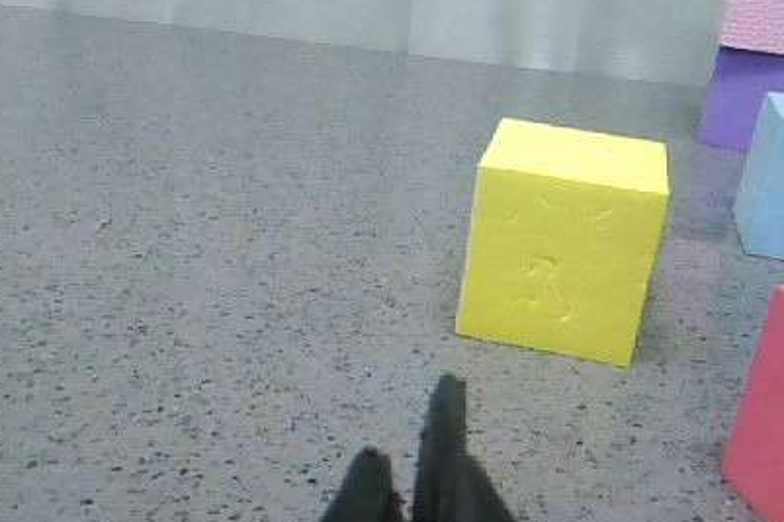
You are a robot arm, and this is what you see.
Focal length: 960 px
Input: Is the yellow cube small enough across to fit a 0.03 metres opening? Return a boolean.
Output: false
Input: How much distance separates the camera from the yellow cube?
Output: 0.306 metres
